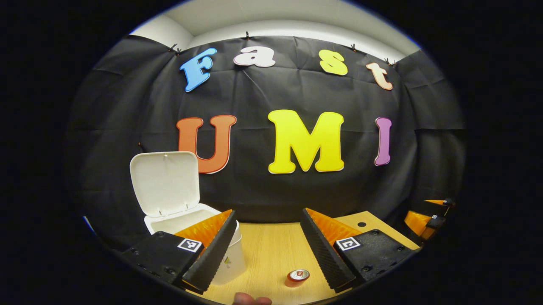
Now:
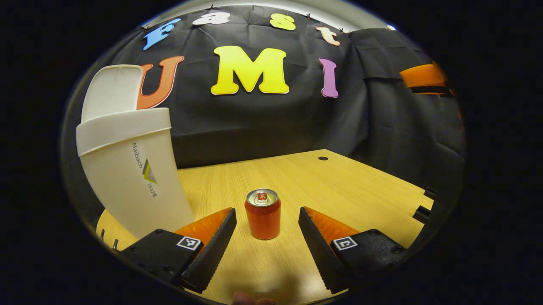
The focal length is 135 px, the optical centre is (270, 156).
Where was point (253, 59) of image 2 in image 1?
[309, 130]
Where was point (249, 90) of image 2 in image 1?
[306, 169]
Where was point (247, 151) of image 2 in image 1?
[297, 218]
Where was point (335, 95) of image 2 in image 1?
[387, 161]
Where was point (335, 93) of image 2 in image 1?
[387, 159]
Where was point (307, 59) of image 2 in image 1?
[363, 120]
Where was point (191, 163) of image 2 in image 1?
[244, 222]
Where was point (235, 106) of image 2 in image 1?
[291, 185]
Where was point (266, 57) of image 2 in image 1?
[323, 126]
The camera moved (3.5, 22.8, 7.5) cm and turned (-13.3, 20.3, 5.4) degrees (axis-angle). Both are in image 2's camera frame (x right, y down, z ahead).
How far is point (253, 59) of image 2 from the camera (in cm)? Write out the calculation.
Same point in image 1: (309, 130)
Lens distortion: too large to triangulate
Estimated depth ≈ 45.7 cm
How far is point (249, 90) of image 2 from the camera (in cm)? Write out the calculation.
Same point in image 1: (306, 169)
Lens distortion: too large to triangulate
Estimated depth ≈ 50.4 cm
